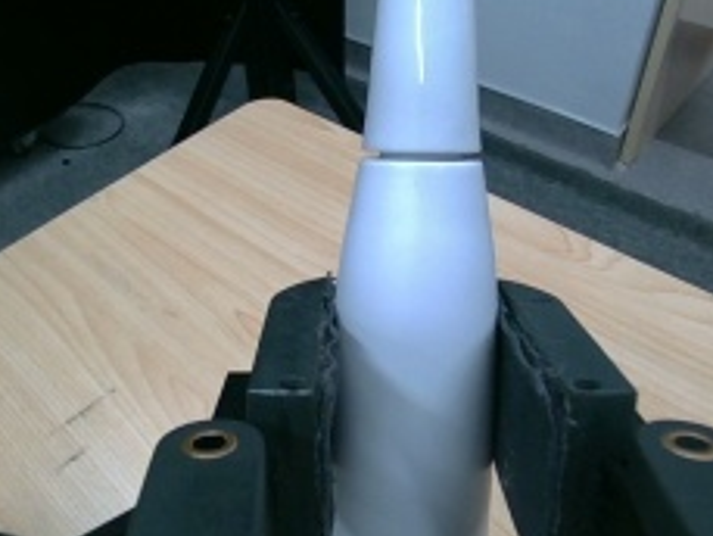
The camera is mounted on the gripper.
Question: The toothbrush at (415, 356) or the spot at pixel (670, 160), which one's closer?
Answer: the toothbrush at (415, 356)

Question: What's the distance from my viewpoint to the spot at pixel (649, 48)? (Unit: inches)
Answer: ~49.1 in

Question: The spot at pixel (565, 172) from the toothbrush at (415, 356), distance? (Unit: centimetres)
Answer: ~141.4 cm

